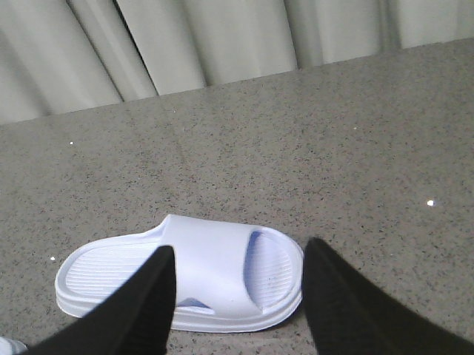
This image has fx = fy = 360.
From the lens, the slipper located at (x=239, y=271) is about 29 cm away.
Aiming the end effector at the slipper located at (x=239, y=271) requires, in the camera image, a move down.
